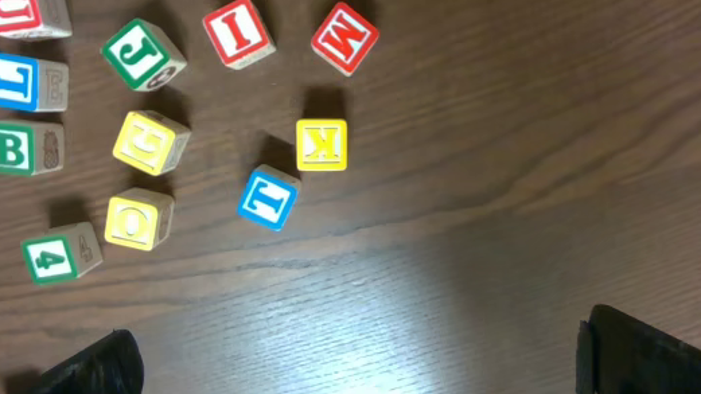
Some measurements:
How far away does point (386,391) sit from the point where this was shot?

13.1 inches

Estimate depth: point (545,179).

11.9 inches

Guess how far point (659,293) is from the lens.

12.7 inches

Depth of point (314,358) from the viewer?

12.8 inches

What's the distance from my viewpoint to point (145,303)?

12.3 inches

